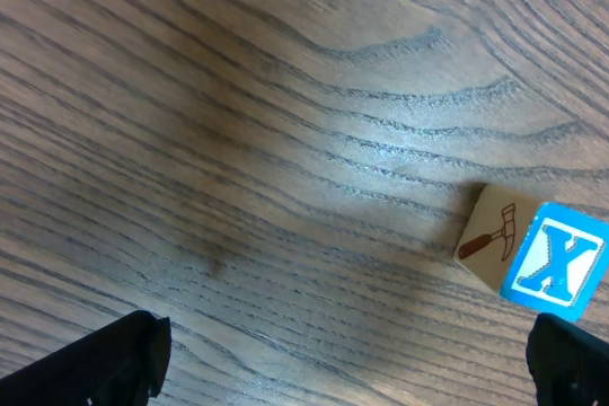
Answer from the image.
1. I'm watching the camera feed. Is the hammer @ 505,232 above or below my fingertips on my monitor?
above
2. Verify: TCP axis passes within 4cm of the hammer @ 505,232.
no
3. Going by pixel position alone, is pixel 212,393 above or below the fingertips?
below
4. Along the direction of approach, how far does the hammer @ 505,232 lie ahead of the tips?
approximately 2.5cm
